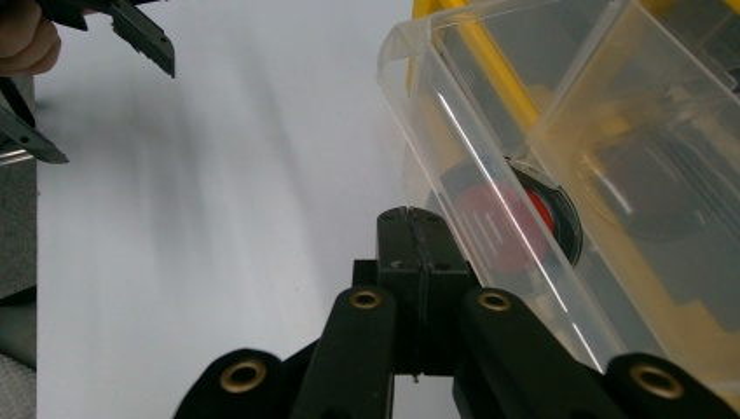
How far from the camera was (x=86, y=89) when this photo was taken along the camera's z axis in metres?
0.345

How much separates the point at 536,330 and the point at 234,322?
0.777 ft

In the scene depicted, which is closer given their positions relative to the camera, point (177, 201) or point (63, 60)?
point (177, 201)

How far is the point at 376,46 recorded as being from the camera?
0.377 meters

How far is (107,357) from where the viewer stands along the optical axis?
250 mm

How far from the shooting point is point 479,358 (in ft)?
0.215

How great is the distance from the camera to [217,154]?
1.046 ft

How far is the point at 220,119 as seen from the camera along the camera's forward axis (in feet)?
1.096

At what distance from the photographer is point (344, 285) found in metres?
0.273

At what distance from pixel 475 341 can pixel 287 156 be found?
0.276m

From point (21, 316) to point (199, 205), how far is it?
0.237 meters

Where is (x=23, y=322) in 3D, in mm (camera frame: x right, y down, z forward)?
(-328, 106, 358)

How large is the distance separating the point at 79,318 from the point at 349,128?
0.808 ft

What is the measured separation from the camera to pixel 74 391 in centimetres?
24.1

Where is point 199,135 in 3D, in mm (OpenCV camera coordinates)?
(-146, -65, 327)

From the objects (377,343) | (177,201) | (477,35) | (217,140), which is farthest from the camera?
(217,140)

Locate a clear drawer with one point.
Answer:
(524, 131)

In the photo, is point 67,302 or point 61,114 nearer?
point 67,302
